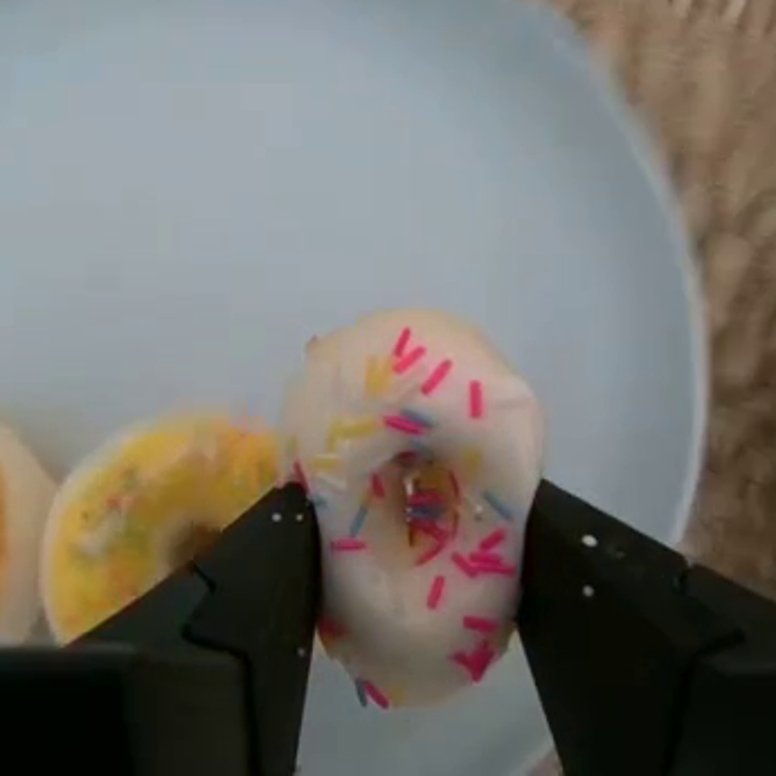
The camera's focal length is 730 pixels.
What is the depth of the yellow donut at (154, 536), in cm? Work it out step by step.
Actual span ≈ 4.0 cm
Edges: (41, 578), (258, 422)
Span in the image = √((258 − 41)² + (578 − 422)²) = 267 px
Depth = focal length × actual span / span in the image = 730 × 4.0 / 267 = 10.9 cm
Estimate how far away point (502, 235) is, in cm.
15.0
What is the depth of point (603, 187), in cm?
14.2
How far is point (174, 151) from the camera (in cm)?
15.1
